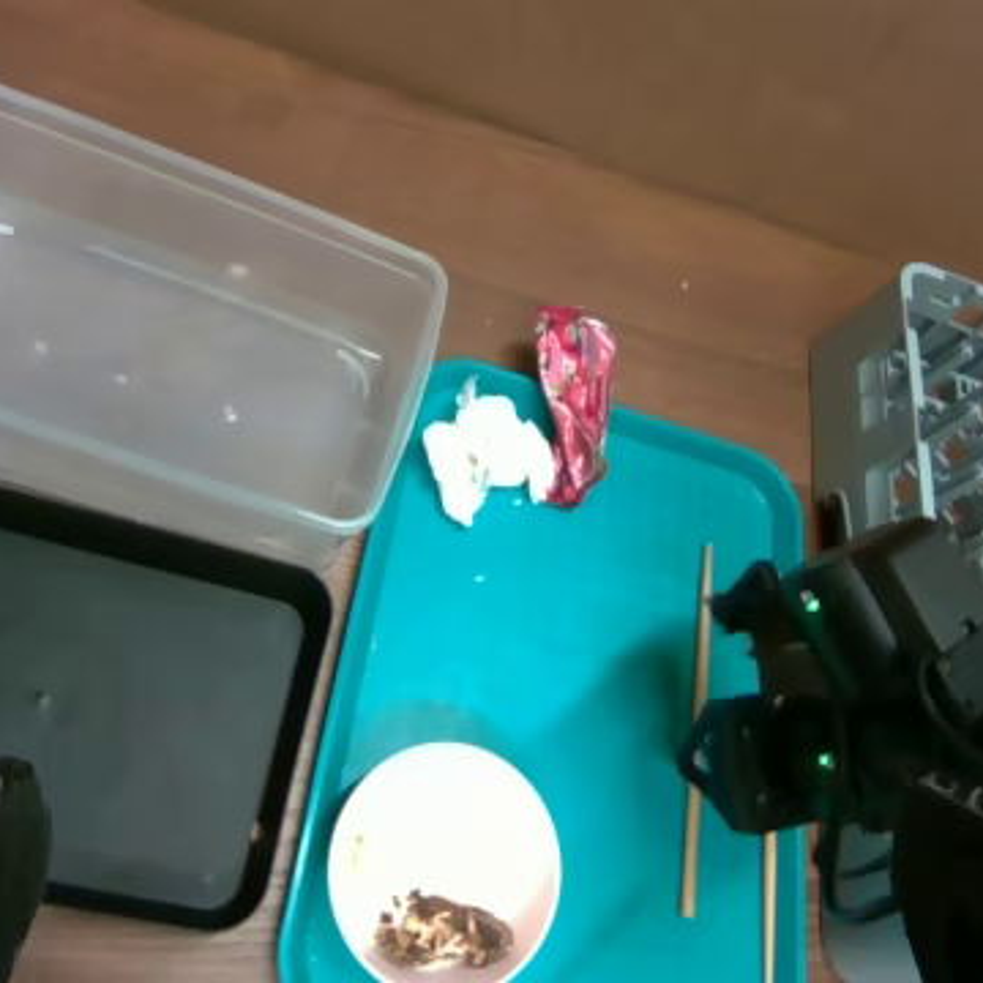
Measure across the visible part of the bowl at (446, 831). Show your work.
True size ≈ 12.2 cm
Edge pixels: (329, 862), (561, 862)
Apparent size = 561 − 329 = 232 px
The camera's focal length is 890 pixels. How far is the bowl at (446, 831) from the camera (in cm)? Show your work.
Distance = focal length × true size ÷ apparent size = 890 × 12.2 ÷ 232 = 46.8 cm
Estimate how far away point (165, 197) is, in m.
0.517
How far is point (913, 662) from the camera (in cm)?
35.6
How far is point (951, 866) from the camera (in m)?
0.085
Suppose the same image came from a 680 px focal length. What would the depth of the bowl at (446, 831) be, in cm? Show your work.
Distance = focal length × true size ÷ apparent size = 680 × 12.2 ÷ 232 = 35.8 cm
